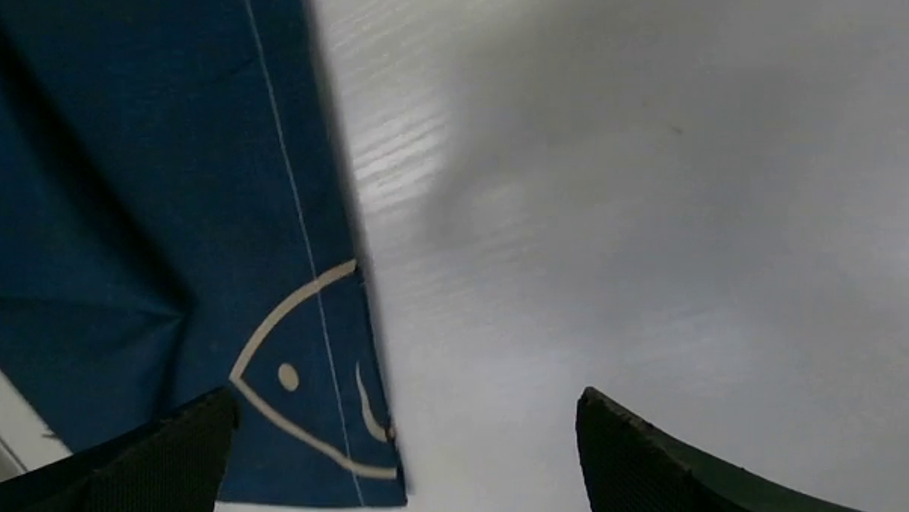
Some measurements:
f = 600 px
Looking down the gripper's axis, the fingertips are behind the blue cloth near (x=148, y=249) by 9 centimeters.
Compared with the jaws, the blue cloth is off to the left.
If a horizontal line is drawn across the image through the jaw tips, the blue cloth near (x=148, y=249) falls above it.
